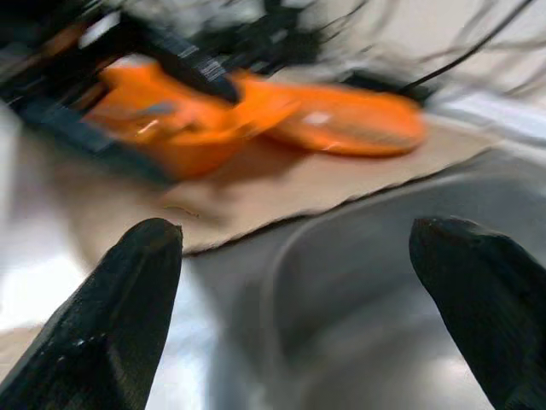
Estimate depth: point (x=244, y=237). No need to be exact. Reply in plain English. Close to 208 millimetres.
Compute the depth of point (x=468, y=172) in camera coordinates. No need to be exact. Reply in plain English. Its depth is about 339 millimetres.
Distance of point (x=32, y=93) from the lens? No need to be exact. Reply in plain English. Maybe 154 millimetres.
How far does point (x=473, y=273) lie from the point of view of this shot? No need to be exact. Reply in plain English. It's roughly 73 millimetres from the lens.
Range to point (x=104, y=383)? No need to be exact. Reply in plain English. Somewhere near 57 millimetres.
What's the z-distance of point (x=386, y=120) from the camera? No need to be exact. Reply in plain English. Approximately 403 millimetres.
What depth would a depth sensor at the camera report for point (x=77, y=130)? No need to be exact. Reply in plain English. Close to 155 millimetres.
